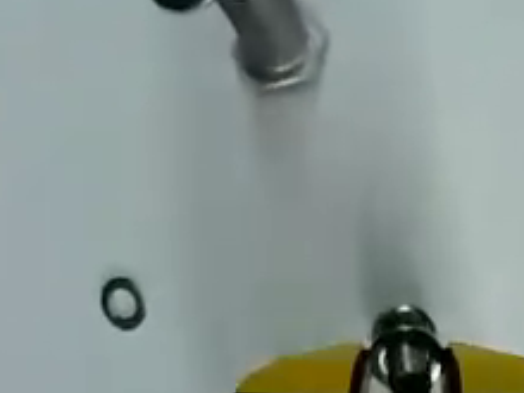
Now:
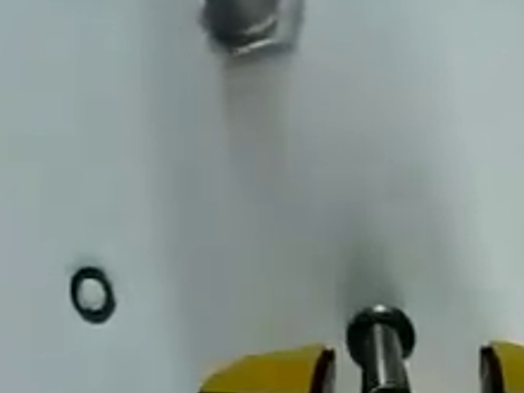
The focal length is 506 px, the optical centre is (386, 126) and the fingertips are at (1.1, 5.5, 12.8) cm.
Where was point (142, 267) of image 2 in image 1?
[168, 277]
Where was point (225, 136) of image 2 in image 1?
[252, 163]
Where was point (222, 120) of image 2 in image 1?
[250, 147]
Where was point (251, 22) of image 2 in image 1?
[281, 61]
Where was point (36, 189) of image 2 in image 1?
[71, 202]
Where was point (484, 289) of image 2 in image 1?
[487, 299]
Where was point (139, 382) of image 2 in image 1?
[164, 386]
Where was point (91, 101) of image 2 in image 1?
[126, 122]
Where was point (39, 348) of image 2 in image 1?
[69, 355]
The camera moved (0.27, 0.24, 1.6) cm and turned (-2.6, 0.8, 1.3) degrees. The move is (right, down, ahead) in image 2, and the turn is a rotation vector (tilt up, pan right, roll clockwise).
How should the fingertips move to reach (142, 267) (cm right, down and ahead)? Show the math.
Same point in image 1: (168, 277)
Lens distortion: too large to triangulate
Depth by eye ≈ 14.3 cm
Right of the camera ≈ -7.8 cm
Down from the camera ≈ 4.5 cm
Offset = (right, down, depth) − fingertips = (-7.8, 4.5, 14.3) − (1.1, 5.5, 12.8) = (-8.9, -1.0, 1.5) cm
Would closing now pinch that exact spot? no
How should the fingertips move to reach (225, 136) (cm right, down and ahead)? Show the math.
Same point in image 1: (252, 163)
Lens distortion: too large to triangulate
Depth by eye ≈ 15.1 cm
Right of the camera ≈ -5.0 cm
Down from the camera ≈ 0.3 cm
Offset = (right, down, depth) − fingertips = (-5.0, 0.3, 15.1) − (1.1, 5.5, 12.8) = (-6.1, -5.2, 2.3) cm
Would closing now pinch that exact spot? no
